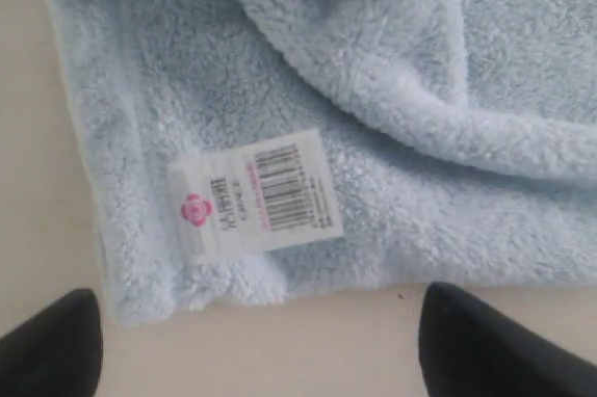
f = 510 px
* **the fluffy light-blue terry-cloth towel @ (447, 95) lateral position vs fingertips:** 6.1 centimeters to the right.
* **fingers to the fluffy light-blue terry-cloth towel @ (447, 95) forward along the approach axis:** 7.6 centimeters.
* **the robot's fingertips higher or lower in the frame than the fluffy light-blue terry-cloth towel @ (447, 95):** Lower.
